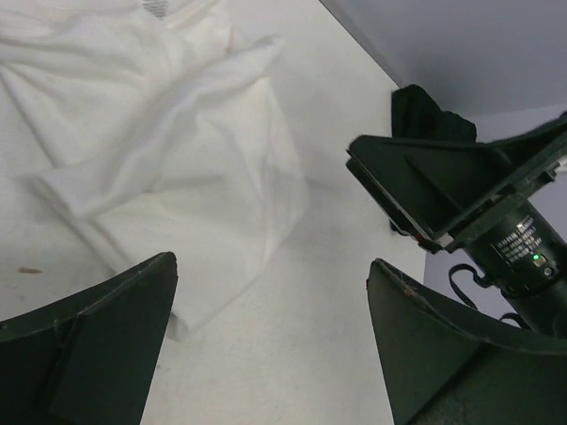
Can you see whether the point at (97, 420) or the point at (338, 7) is farther from the camera? The point at (338, 7), by depth.
Can you see whether the point at (369, 160) or the point at (370, 405) is farther from the camera? The point at (370, 405), by depth.
Can you see whether the point at (433, 273) or the point at (489, 51) is farther from the camera? The point at (433, 273), by depth.
How far is it from the point at (433, 273) over to the point at (478, 349)? A rough figure will do. Estimated: 814 millimeters.
Distance of the point at (478, 349) from camera < 30 millimeters? no
distance from the point at (369, 160) to the point at (370, 405)? A rough figure will do. Best guess: 518 millimeters.
Compute the norm of the vector from the point at (338, 7) to the point at (489, 51). A rough figure will do. I get 261 millimeters.
